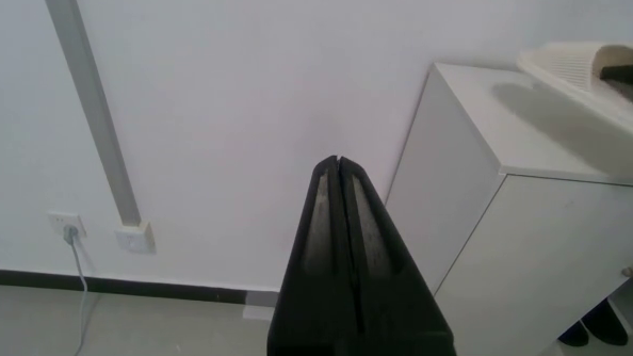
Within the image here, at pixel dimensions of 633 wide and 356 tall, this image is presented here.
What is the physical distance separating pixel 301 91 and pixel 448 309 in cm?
36.9

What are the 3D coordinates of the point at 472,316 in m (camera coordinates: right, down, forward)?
(0.203, 0.180, 0.458)

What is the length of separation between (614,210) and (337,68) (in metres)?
0.37

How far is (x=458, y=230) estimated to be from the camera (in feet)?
1.27

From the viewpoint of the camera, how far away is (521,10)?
469 millimetres

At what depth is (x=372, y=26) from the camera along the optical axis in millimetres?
481

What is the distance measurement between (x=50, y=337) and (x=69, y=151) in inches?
19.44

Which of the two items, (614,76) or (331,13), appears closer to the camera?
(614,76)

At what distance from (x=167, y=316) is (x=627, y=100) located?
3.098 ft

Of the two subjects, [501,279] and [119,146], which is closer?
[501,279]

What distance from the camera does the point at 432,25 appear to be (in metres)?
0.48

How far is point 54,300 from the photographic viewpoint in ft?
2.82

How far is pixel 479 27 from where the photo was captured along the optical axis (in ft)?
1.58

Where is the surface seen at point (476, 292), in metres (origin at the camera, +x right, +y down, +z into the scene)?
(0.192, 0.138, 0.421)

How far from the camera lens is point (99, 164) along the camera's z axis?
632 mm

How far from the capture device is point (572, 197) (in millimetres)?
328

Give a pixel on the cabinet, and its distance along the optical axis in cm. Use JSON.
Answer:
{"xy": [524, 232], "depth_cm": 35.5}

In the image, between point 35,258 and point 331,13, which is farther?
point 35,258

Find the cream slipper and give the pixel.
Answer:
[578, 66]
